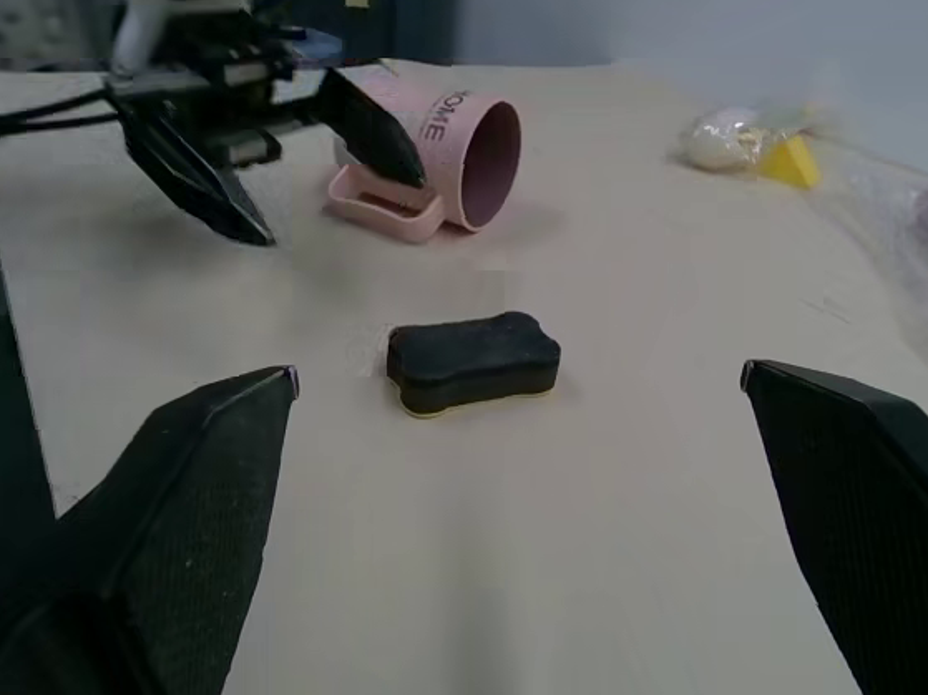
> Estimate the small yellow block near 791,163's real width, not how big it looks in the image.
about 38 millimeters
> Which one is closer up, the pale pink mug or the small yellow block near 791,163?
the pale pink mug
